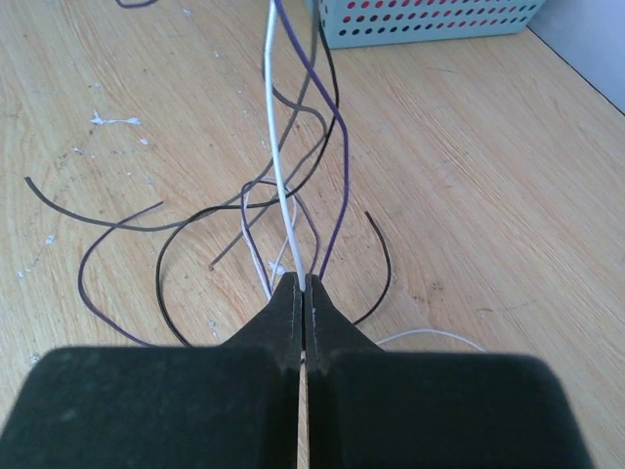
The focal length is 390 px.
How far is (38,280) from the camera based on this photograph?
262 millimetres

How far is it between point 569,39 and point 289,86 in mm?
390

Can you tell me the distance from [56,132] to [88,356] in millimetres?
354

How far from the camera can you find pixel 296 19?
42.2 cm

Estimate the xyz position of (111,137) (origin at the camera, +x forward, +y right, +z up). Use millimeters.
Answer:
(320, -171, 84)

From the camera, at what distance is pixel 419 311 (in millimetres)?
301

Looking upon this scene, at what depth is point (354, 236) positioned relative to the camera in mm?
319

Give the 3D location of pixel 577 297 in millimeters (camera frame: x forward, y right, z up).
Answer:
(331, 230, -53)

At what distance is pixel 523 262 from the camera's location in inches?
13.28

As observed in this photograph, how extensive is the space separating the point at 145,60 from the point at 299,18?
17.4 cm

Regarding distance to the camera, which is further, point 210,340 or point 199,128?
point 199,128

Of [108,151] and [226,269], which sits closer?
[226,269]

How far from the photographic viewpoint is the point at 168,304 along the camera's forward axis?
0.271 m

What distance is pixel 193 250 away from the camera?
29.1 centimetres

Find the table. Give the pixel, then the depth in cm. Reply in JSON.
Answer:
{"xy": [469, 195], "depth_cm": 35.9}

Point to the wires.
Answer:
(278, 173)

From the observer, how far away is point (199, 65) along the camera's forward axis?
37.0 cm

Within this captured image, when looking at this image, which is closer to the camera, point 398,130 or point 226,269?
point 226,269

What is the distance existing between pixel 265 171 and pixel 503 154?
243 millimetres
